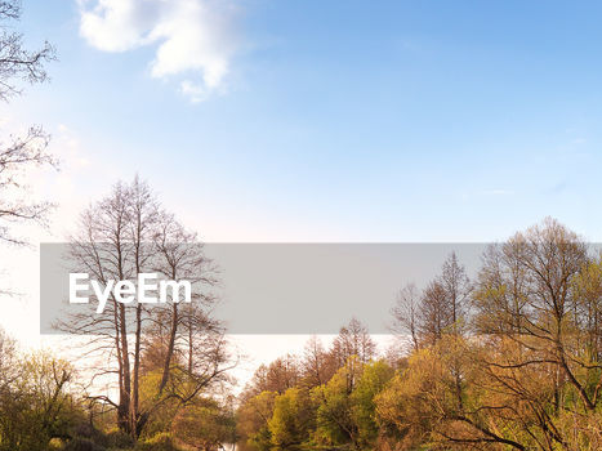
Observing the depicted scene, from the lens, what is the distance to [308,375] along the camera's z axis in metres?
55.0

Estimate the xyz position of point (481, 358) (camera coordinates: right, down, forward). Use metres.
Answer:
(5.67, 4.25, 21.72)

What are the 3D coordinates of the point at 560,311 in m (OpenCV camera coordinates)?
(10.16, 3.45, 27.35)

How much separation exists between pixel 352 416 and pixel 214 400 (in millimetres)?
13501

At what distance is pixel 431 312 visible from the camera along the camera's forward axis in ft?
147

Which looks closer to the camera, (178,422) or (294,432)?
(178,422)

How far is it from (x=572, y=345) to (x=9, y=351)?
21.0 meters

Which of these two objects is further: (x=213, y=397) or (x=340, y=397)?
(x=340, y=397)

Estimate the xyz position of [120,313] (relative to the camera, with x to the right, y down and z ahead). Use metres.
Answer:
(-6.98, 3.47, 26.50)

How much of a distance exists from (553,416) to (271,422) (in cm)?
3363

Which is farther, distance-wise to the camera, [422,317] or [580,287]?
[422,317]

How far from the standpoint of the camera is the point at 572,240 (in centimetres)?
2972

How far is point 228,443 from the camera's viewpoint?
186 feet

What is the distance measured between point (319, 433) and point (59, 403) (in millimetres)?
26388

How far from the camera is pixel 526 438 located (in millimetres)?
22057

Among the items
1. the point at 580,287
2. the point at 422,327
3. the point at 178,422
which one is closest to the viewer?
the point at 580,287

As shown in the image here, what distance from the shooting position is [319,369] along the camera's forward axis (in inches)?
2209

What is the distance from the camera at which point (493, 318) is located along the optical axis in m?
24.8

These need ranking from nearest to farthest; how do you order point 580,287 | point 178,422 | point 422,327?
point 580,287 < point 178,422 < point 422,327

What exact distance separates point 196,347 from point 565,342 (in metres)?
14.3

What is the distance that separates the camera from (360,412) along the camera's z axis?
44.4 meters

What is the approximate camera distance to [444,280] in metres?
45.0

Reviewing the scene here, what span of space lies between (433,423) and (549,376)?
487 cm
